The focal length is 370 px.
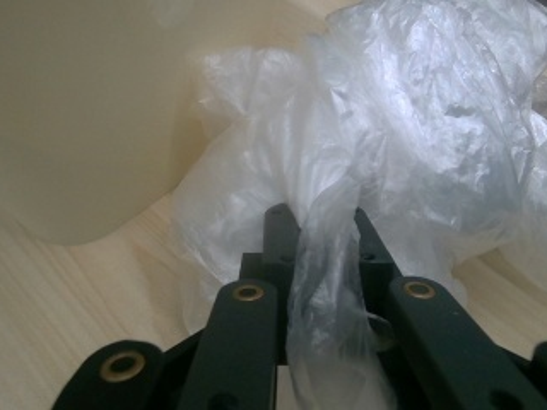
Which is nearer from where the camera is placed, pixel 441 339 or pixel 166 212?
pixel 441 339

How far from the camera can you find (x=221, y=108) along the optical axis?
136mm

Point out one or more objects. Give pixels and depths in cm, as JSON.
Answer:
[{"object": "plastic bag", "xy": [428, 120], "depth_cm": 12.9}]

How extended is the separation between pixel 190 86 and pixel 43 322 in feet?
0.35

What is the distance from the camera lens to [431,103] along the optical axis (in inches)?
5.16

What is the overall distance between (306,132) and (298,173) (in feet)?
0.05

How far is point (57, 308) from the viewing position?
0.479ft

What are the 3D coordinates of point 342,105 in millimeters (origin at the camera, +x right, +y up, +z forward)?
(23, 34, 125)

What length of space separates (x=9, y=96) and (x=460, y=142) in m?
0.13

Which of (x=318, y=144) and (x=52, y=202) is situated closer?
(x=318, y=144)

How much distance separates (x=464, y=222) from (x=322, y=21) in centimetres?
21.9

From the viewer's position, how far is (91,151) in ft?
0.41

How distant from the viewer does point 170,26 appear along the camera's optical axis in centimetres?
11.5

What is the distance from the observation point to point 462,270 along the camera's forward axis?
0.18 meters

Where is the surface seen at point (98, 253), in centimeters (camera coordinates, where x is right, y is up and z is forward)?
(-7.5, -2.1, 16.0)

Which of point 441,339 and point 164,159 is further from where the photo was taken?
point 164,159

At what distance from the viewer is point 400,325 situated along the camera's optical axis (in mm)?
65

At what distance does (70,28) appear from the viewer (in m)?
0.09
